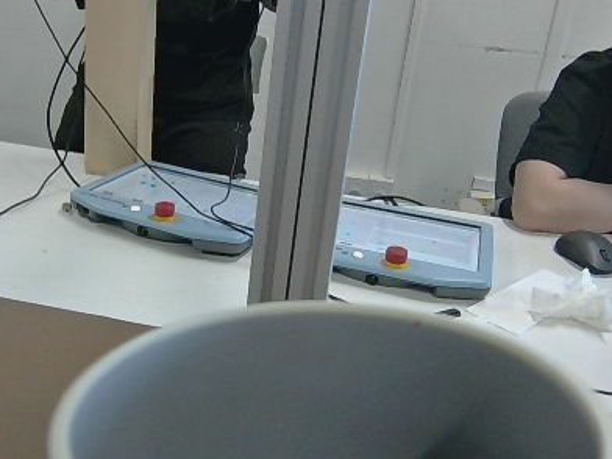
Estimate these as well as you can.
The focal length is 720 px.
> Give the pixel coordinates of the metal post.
(309, 72)
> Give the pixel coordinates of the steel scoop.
I can't answer that: there isn't a steel scoop in the photo.
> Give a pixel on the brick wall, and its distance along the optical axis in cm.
I can't tell, because I don't see any brick wall.
